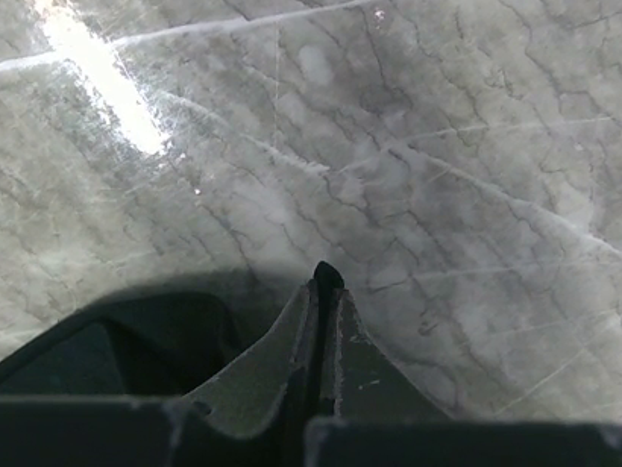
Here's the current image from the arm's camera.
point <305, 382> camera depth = 8.8 cm
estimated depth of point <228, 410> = 7.6 cm
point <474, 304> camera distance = 17.0 cm
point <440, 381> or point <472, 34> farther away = Point <440, 381>
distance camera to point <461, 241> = 16.1 cm
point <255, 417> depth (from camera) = 7.2 cm
